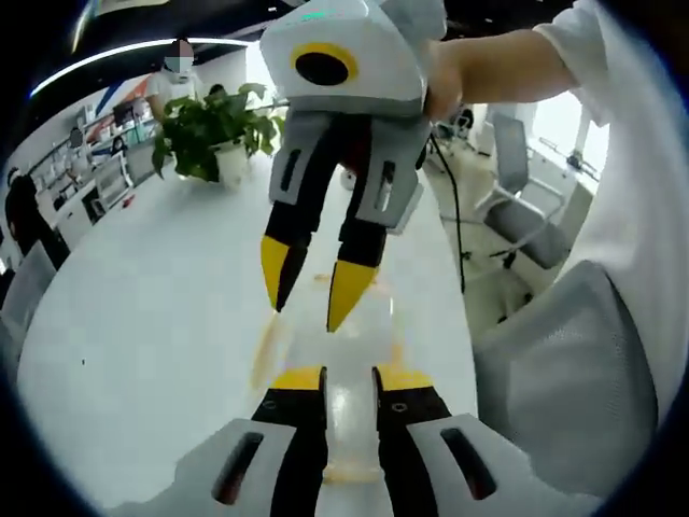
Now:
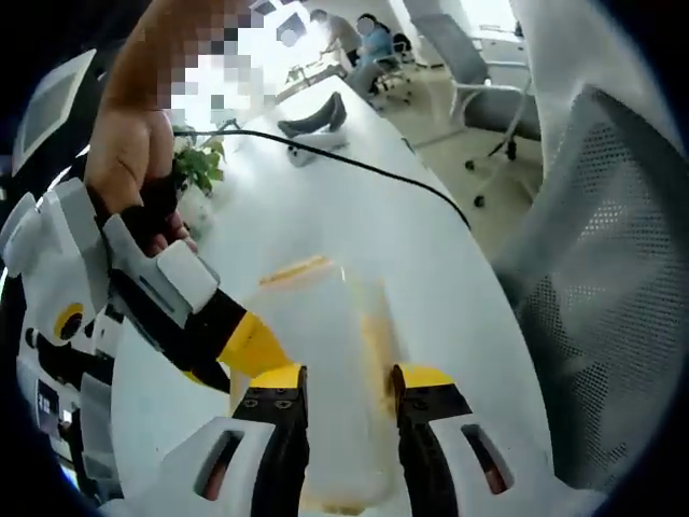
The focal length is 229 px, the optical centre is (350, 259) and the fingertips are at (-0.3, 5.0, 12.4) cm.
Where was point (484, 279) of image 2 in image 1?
[463, 346]
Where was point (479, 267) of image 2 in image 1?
[462, 338]
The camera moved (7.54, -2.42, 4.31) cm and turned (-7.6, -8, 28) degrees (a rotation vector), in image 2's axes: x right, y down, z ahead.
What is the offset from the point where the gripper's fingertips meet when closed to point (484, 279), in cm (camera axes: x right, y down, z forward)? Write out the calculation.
Match in image 1: (463, 346)
Lens distortion: too large to triangulate
Estimated depth: about 18.0 cm
Right of the camera: about 12.1 cm
Down from the camera: about 1.8 cm
From the fingertips = (right, down, depth) - fingertips = (12.1, 1.8, 18.0) - (-0.3, 5.0, 12.4) = (12.4, -3.2, 5.6) cm
Between the fingers? no
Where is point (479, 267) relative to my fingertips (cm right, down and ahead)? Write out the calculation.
Match in image 1: (462, 338)
Lens distortion: too large to triangulate
Estimated depth: about 18.8 cm
Right of the camera: about 11.9 cm
Down from the camera: about 0.8 cm
From the fingertips = (right, down, depth) - fingertips = (11.9, 0.8, 18.8) - (-0.3, 5.0, 12.4) = (12.2, -4.2, 6.4) cm
Between the fingers? no
